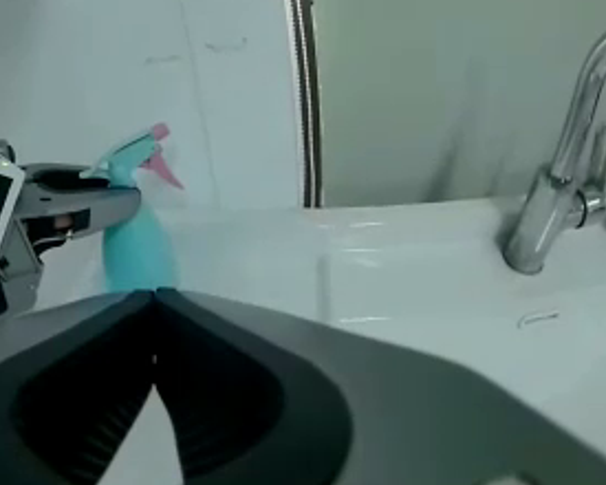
Q1. Next: depth of the spray bottle near 137,232 minus depth of the spot at 247,9.
A1. From the viewpoint, the spray bottle near 137,232 is farther than the spot at 247,9 by approximately 48mm.

Q2. depth of the spot at 360,287
A2. The distance between the lens and the spot at 360,287 is 382mm.

Q3. distance camera the spot at 320,95
A3. Looking through the camera, the spot at 320,95 is about 435mm away.

